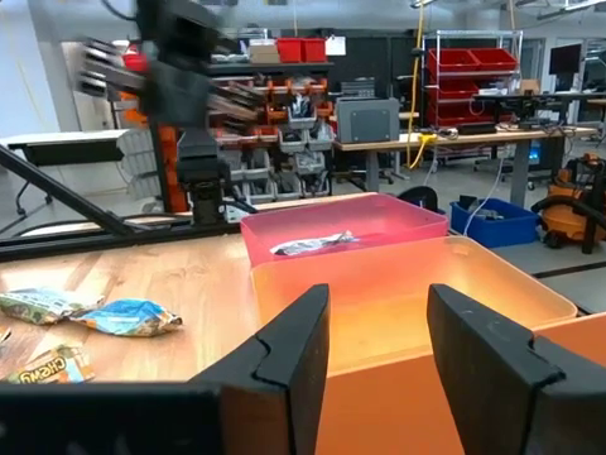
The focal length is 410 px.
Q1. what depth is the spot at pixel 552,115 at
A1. 3.36 metres.

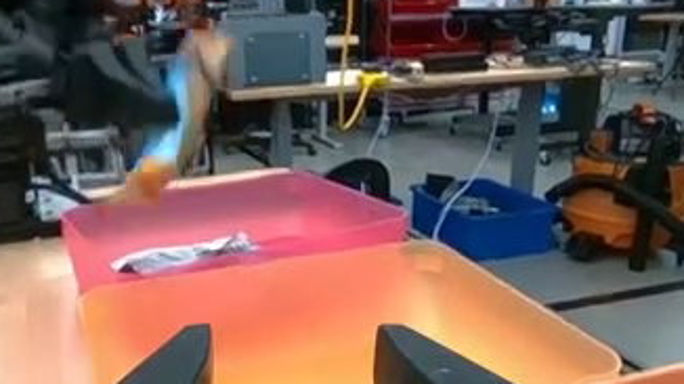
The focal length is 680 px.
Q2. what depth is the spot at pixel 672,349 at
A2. 2.17 metres.

